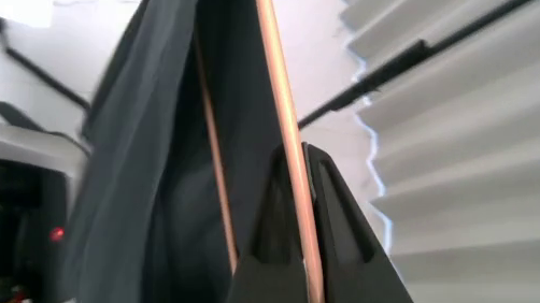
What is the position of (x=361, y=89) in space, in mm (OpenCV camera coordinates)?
(220, -148, 832)

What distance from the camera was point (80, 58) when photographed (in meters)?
1.057

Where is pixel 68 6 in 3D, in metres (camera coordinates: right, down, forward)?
(-0.629, -0.452, 1.081)

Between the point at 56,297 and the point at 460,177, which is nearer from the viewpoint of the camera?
the point at 56,297

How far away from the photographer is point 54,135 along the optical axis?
2.484 feet

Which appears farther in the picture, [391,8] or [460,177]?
[391,8]

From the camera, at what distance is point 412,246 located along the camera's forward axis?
1.355 meters

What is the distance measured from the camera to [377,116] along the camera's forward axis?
157.6 cm

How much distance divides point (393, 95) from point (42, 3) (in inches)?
51.41

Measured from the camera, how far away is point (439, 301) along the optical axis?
119.4 centimetres

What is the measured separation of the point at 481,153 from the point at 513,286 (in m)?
0.434

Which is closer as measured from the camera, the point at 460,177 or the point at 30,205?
the point at 30,205

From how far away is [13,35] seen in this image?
98.1 cm

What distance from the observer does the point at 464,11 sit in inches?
49.18

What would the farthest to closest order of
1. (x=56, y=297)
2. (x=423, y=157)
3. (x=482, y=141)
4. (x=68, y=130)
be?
(x=423, y=157) > (x=482, y=141) > (x=68, y=130) > (x=56, y=297)

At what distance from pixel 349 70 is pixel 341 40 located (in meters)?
0.165

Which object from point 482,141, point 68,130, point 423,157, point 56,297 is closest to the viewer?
point 56,297

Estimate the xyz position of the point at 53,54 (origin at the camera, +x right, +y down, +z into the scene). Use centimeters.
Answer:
(-64.1, -28.8, 102.0)

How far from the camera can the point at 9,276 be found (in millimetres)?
702

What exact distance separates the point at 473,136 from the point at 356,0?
35.01 inches

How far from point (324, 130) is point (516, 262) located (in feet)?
2.706

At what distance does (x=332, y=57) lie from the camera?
1660mm

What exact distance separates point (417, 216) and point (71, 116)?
128.0 cm
